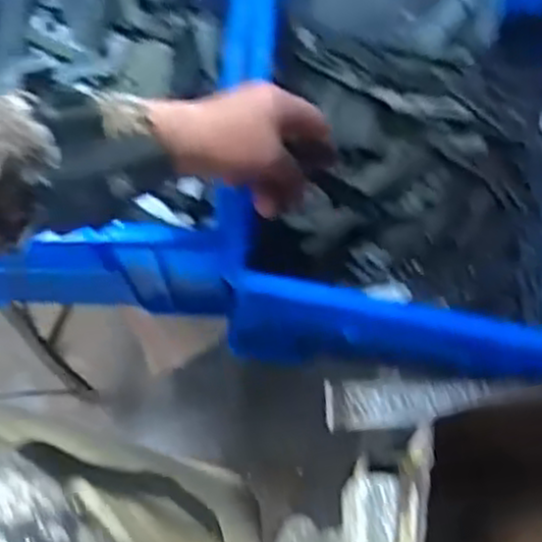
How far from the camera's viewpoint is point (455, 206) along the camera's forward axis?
0.678 meters

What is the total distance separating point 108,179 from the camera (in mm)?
395

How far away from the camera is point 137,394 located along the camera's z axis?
120.2 centimetres

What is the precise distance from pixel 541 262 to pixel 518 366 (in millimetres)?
116

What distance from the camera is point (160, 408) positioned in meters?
1.231

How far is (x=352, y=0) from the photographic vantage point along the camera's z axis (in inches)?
29.34

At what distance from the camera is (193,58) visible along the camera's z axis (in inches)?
27.73

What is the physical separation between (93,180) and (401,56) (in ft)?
1.393

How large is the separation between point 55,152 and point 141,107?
65 mm

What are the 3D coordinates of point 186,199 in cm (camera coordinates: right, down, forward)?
(-7.3, -5.7, 65.2)

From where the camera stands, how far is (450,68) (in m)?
0.710

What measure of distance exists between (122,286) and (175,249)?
7.6 cm

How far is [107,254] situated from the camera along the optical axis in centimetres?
56.9

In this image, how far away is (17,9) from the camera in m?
0.725

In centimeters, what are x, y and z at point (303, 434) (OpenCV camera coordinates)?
(5.9, 29.6, 128.4)

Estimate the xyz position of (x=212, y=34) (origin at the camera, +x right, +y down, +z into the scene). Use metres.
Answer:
(-0.054, -0.210, 0.720)
